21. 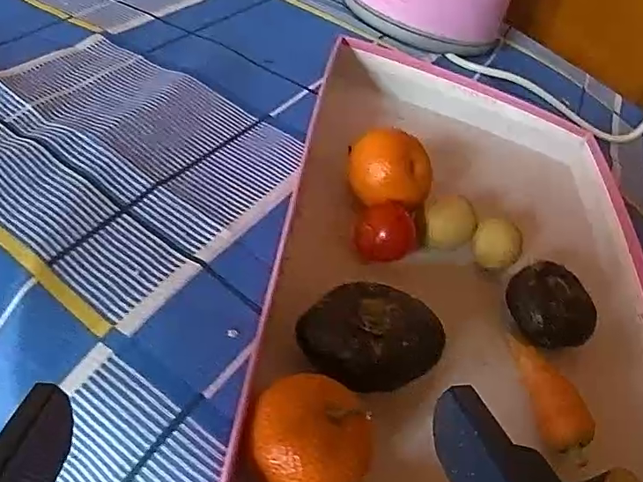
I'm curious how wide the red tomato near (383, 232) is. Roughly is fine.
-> 3 centimetres
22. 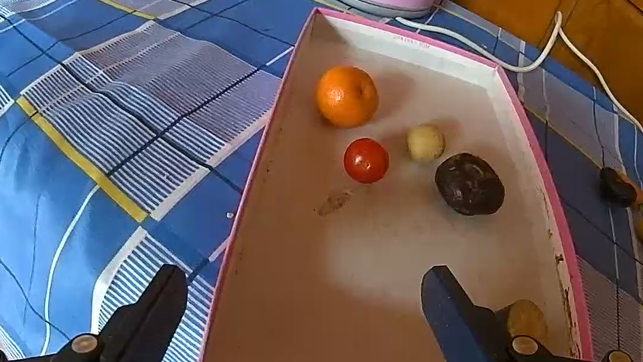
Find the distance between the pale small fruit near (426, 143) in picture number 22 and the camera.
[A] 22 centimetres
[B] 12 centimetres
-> [A] 22 centimetres
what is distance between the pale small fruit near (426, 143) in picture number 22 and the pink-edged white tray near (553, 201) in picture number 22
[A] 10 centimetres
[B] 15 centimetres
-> [A] 10 centimetres
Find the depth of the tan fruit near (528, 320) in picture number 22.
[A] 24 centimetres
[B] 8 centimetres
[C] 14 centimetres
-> [C] 14 centimetres
